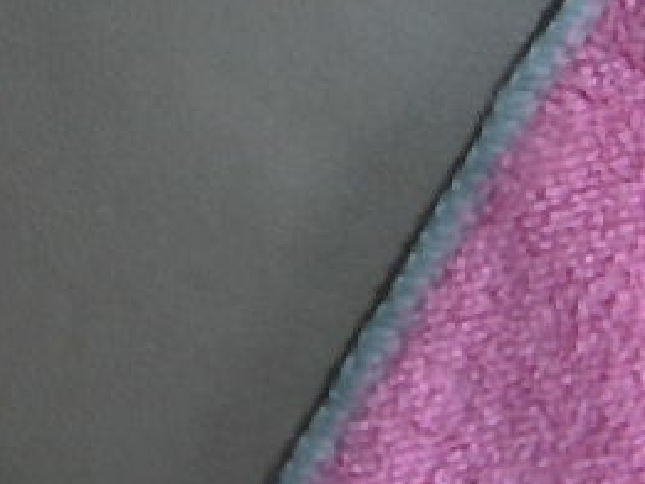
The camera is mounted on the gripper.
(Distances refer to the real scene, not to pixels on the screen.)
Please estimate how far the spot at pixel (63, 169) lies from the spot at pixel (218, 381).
3.6 cm
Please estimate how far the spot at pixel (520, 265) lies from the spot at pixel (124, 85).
6.1 cm
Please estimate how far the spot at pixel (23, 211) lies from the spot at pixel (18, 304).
1.3 cm
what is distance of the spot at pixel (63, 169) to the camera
15.0 cm
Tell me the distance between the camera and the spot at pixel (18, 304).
15.1 cm
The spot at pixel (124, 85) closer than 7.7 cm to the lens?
No
